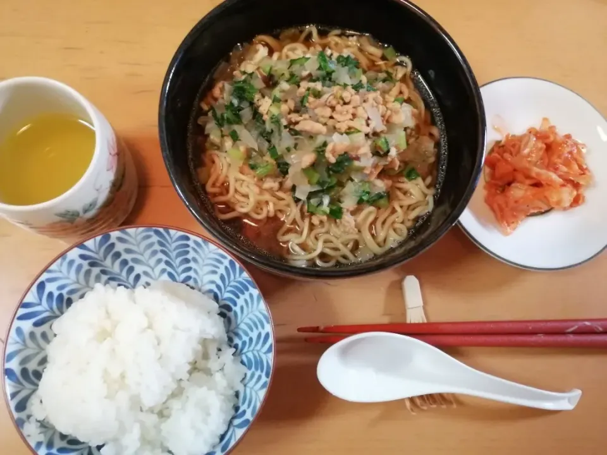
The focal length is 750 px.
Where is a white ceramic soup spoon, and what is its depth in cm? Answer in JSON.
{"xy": [417, 373], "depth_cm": 46.0}
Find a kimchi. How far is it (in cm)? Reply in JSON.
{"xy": [535, 175], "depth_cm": 49.9}
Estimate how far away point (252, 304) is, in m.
0.439
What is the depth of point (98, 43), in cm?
51.3
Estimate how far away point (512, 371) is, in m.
0.482
